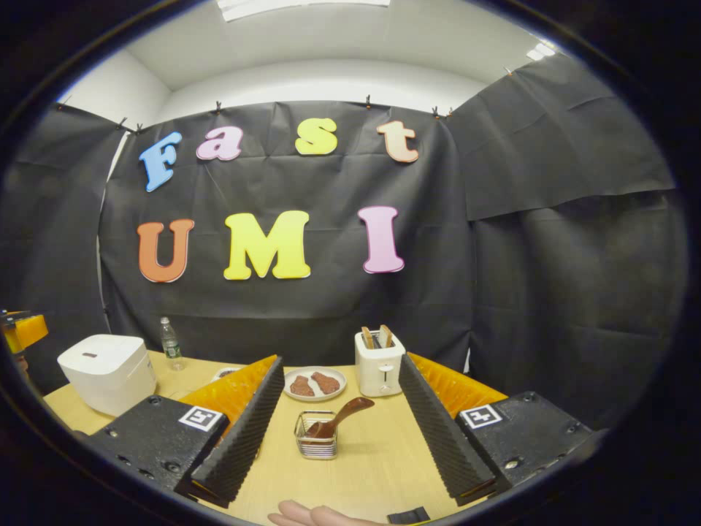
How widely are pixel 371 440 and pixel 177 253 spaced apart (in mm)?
1015

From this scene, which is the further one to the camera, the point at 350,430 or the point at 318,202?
the point at 318,202

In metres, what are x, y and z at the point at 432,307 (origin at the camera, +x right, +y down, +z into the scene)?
(0.359, 0.216, 0.957)

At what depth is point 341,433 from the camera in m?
0.394

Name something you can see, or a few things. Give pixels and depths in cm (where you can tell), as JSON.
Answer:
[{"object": "rice cooker", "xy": [106, 369]}, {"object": "wooden spoon", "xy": [340, 416], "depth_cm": 32.1}, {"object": "wire chopstick holder", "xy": [317, 437]}, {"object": "white toaster", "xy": [379, 369], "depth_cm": 54.1}]

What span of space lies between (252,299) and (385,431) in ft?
2.352

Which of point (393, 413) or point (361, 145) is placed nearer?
point (393, 413)

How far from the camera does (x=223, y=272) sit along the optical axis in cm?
84.9

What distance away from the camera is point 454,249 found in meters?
0.972

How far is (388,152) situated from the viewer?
995 mm

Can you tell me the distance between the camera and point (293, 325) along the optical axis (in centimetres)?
87.5

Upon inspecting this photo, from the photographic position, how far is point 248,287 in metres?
0.865

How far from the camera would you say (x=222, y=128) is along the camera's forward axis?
86.2cm

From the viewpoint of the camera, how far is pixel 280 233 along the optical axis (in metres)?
0.913

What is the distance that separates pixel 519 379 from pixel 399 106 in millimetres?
1654

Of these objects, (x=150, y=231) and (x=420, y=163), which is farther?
(x=420, y=163)

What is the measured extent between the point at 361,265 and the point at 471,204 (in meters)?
0.618

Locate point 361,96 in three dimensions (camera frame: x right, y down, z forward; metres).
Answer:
(0.080, -1.103, 1.035)
